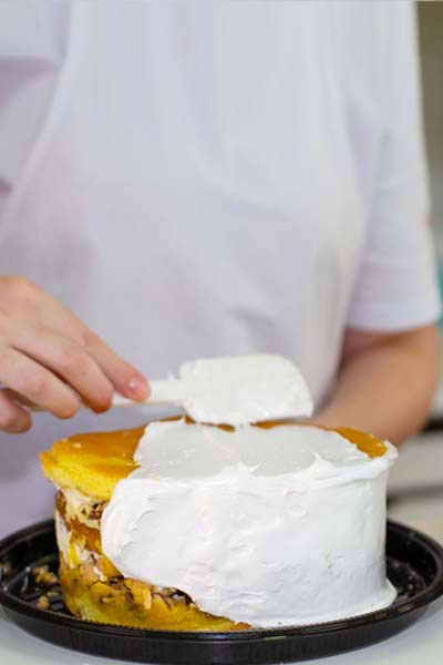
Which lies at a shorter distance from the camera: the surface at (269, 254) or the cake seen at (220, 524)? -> The cake seen at (220, 524)
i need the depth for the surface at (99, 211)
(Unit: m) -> 1.37 m
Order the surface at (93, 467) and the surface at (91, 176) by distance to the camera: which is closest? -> The surface at (93, 467)
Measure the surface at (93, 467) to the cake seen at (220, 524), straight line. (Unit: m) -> 0.09 m
